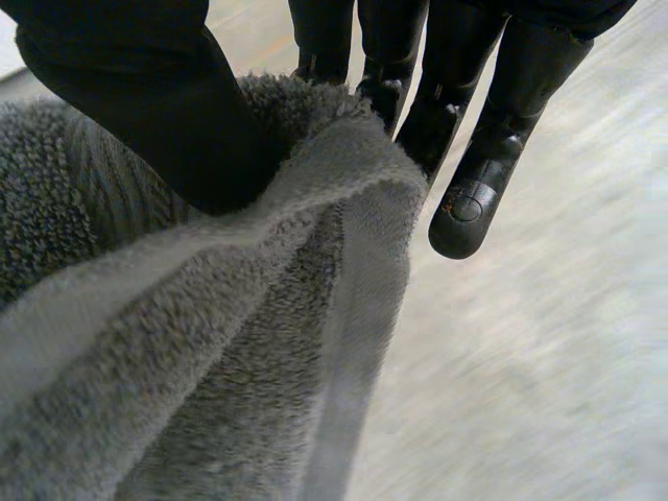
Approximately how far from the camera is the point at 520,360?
1.712ft

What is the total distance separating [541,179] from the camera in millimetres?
604

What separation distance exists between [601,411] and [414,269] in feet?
0.929

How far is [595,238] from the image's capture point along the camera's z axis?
57.1 cm

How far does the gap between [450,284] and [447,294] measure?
1.6cm

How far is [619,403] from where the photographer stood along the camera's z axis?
1.640 ft

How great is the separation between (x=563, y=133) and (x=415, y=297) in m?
0.351

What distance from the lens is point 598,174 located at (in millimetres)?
601

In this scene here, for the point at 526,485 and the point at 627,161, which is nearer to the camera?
the point at 526,485

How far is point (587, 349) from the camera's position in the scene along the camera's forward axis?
523mm

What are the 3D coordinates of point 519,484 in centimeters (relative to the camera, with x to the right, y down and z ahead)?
(22.1, 27.8, 47.6)

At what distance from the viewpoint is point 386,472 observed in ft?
1.598

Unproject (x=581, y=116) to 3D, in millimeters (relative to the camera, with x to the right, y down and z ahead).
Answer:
(391, -204, 634)

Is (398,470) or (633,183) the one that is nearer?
(398,470)

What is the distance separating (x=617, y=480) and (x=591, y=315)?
19.2 cm

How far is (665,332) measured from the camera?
52.5cm

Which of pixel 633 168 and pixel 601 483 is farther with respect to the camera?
pixel 633 168

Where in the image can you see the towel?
(209, 365)
